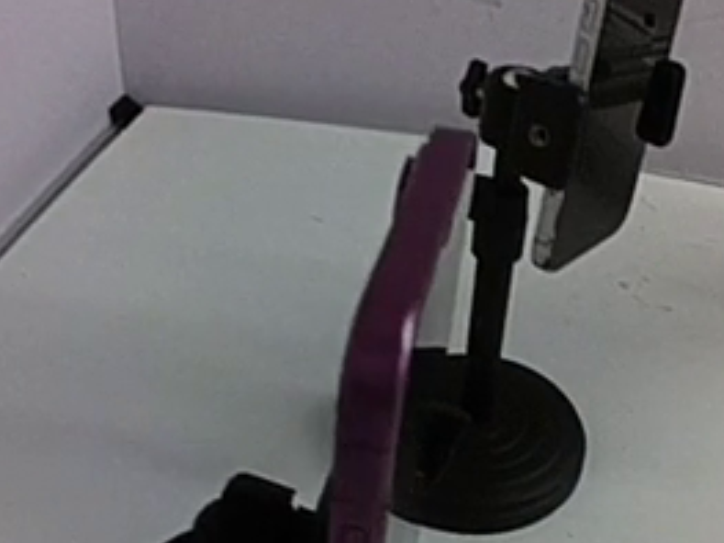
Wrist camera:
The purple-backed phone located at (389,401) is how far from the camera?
about 13.6 centimetres
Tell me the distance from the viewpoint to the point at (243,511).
about 17.7 centimetres
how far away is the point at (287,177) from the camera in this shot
about 68.5 centimetres
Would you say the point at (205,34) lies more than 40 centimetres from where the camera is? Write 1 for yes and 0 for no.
1
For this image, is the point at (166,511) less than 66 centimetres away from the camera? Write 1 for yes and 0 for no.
1
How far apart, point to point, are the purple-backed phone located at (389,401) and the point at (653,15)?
about 23.4 centimetres
